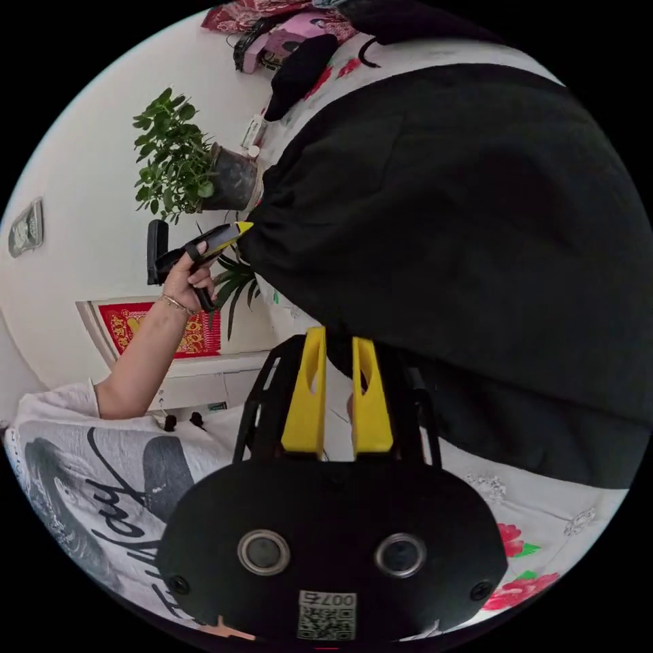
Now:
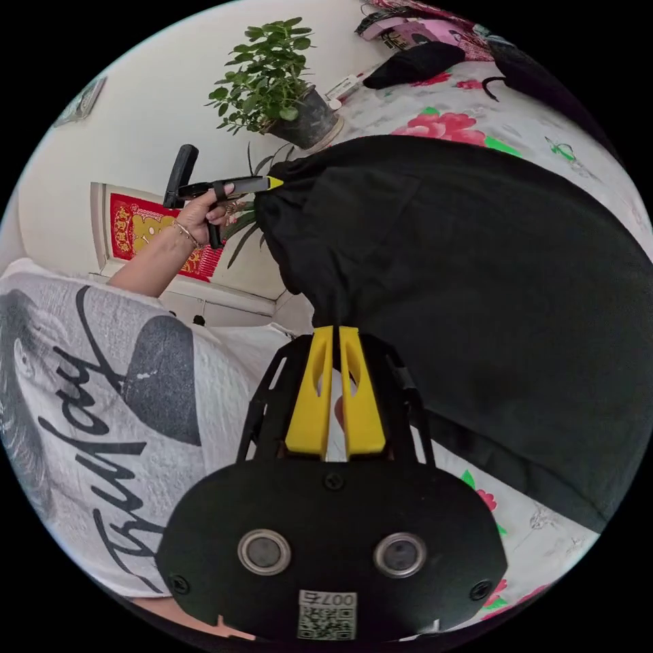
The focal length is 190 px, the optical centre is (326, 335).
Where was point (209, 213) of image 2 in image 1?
moved
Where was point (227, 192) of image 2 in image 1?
moved
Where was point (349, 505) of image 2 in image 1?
on the gripper
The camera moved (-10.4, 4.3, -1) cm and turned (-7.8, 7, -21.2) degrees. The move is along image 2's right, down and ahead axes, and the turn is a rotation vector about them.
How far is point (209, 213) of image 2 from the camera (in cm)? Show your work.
Same point in image 1: it moved, so can't triangulate
Depth: about 24.3 cm
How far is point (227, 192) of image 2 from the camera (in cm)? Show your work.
Same point in image 1: it moved, so can't triangulate
Depth: about 23.1 cm
